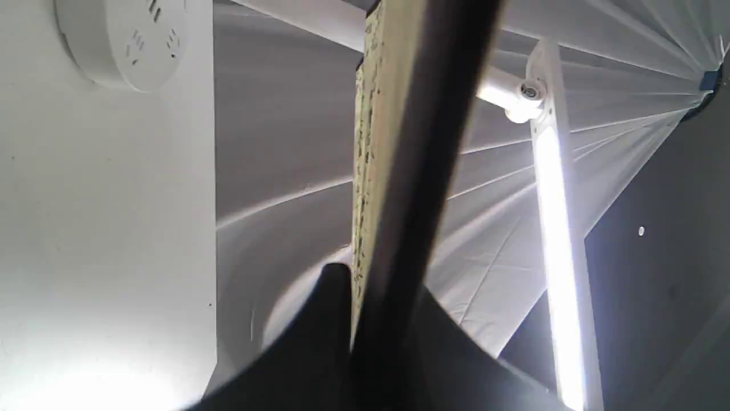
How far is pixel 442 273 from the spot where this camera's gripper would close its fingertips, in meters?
1.82

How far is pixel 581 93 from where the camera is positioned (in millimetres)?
1405

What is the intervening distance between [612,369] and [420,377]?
4392mm

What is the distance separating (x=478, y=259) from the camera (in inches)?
71.80

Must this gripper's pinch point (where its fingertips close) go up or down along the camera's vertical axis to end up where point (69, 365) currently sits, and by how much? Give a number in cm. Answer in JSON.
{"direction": "down", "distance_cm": 12.2}

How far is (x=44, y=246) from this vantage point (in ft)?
1.14

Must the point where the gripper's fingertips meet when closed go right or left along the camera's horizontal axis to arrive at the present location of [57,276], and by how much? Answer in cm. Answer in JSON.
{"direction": "left", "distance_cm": 21.7}

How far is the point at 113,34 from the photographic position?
0.33 metres

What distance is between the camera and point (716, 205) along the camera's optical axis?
324.1 cm

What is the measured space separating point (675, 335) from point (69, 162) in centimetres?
407.2

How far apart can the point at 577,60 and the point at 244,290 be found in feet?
4.41

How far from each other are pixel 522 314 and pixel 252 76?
1.40 m

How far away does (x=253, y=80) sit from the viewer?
4.680 ft

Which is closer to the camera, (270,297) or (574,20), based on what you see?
(574,20)

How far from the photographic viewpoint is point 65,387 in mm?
411

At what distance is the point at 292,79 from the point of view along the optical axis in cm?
142.0

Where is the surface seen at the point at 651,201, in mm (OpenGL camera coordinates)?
(2001, -176, -3549)

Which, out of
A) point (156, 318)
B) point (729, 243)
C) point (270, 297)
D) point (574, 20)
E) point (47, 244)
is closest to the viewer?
point (47, 244)

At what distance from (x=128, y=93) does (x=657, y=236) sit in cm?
385.6

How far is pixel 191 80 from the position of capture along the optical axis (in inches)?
21.75

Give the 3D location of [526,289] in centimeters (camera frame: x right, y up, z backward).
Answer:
(62.7, -42.9, -193.7)

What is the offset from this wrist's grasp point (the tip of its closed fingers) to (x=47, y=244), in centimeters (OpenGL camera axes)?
(-21.2, -1.7, -22.8)

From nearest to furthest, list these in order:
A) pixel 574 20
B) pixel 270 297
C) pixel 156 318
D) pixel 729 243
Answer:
pixel 156 318 < pixel 574 20 < pixel 270 297 < pixel 729 243

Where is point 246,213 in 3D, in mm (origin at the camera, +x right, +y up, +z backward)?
(-365, -122, -1656)

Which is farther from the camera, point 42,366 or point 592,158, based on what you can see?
point 592,158

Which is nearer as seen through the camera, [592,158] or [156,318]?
[156,318]

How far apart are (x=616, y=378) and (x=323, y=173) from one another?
3323 mm
